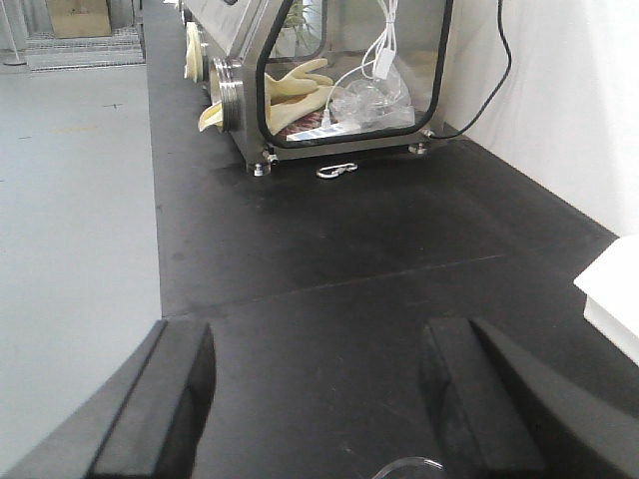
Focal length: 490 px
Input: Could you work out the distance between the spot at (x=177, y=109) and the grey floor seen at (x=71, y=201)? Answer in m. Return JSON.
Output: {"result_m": 0.91}
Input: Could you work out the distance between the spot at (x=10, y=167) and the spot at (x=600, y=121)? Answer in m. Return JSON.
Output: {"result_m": 2.38}
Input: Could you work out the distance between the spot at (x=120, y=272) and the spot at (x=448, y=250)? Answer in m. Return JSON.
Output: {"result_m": 1.21}
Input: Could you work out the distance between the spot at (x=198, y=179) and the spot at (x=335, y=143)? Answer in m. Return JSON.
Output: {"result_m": 0.29}
